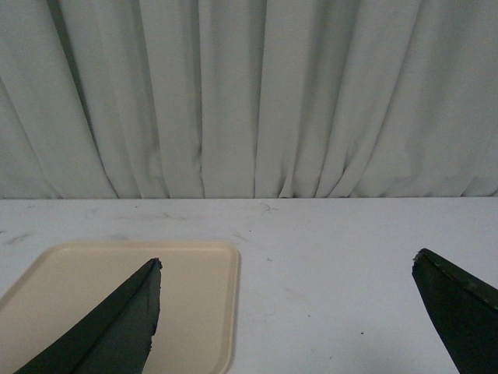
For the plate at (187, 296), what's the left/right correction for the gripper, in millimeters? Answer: left by 91 millimeters
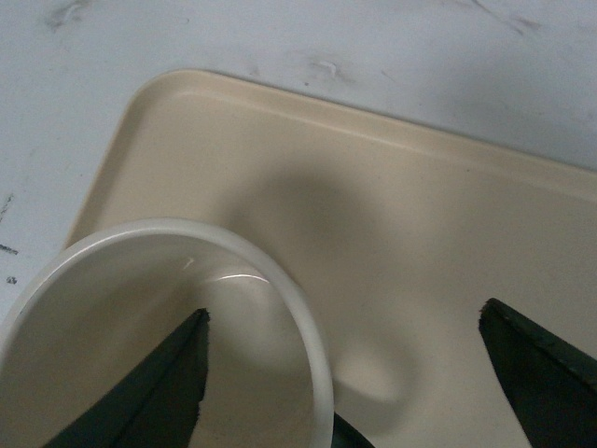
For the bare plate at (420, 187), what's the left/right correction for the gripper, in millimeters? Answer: right by 52 millimeters
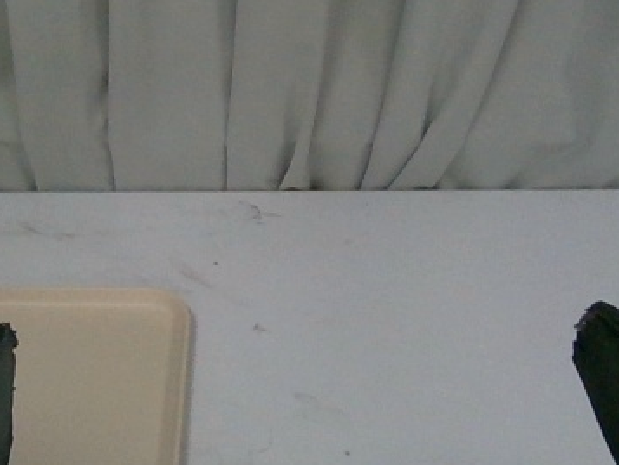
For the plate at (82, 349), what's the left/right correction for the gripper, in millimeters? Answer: left by 95 millimeters
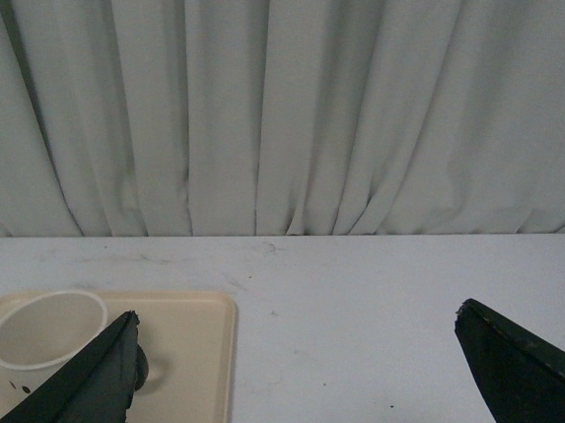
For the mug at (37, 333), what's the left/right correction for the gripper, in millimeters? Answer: left by 216 millimeters
